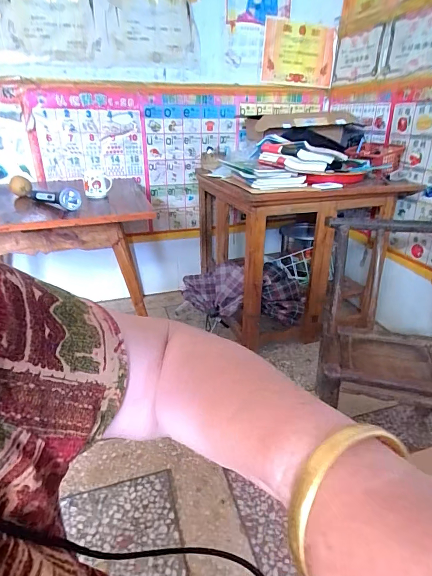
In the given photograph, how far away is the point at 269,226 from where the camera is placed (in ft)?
6.885

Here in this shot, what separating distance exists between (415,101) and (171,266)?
141.1 centimetres

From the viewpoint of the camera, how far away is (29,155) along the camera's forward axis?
5.285 ft

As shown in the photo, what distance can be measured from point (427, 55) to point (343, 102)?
0.384m

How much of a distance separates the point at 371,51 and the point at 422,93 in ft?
0.999

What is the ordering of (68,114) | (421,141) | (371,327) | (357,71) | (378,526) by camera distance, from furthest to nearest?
(68,114) → (357,71) → (421,141) → (371,327) → (378,526)

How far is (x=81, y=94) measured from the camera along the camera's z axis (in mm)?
1626

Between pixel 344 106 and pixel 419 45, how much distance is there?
0.365 m

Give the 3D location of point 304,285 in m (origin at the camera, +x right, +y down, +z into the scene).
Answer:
(0.426, -0.012, 1.671)

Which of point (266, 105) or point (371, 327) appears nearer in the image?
point (371, 327)

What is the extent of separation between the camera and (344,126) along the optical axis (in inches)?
57.36

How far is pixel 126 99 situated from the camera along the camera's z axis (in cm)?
162.2

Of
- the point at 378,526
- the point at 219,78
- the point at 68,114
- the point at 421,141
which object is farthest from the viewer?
the point at 219,78

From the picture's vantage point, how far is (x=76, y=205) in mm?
1117

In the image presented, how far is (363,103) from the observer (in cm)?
146.4

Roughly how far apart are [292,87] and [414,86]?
0.605 meters

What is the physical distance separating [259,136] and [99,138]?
30.49 inches

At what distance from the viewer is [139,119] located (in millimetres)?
1677

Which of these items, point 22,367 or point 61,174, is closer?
point 22,367

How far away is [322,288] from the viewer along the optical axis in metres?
1.461

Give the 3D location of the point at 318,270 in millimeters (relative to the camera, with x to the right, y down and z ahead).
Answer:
(423, -73, 1439)

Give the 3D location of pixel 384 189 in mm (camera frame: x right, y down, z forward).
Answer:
(634, -368, 1305)
